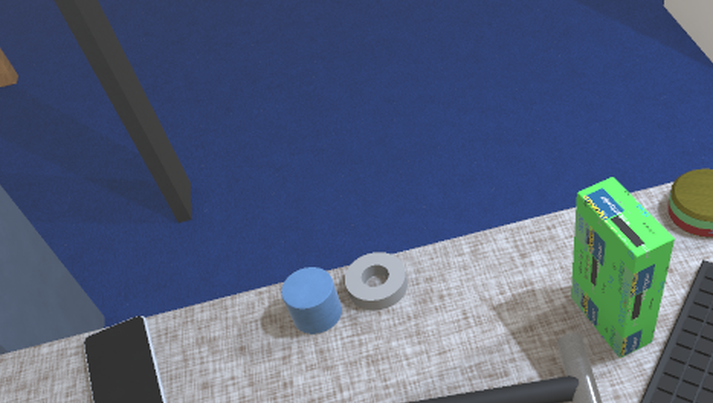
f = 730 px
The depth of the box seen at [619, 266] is 639 millimeters.
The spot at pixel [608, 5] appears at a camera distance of 2726 millimeters.
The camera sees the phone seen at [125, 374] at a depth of 816 millimeters.
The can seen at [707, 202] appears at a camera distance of 793 millimeters.
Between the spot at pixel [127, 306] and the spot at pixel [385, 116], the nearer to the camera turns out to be the spot at pixel [127, 306].
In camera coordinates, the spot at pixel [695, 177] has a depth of 822 millimeters.
